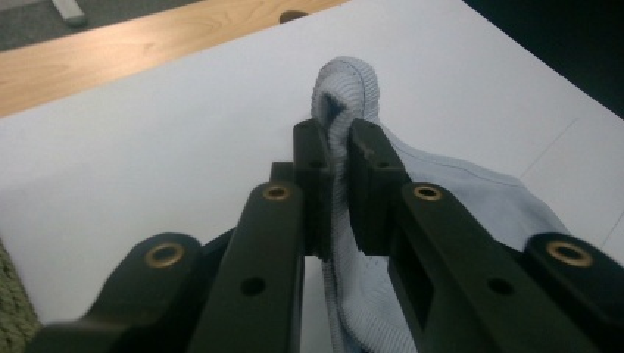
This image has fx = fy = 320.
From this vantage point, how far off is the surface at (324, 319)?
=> 0.222 m
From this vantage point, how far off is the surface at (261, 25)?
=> 0.396 m
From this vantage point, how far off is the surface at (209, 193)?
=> 0.250 m
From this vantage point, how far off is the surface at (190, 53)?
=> 0.349 m
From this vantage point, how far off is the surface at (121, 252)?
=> 0.216 m
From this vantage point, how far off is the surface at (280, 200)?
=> 0.078 m
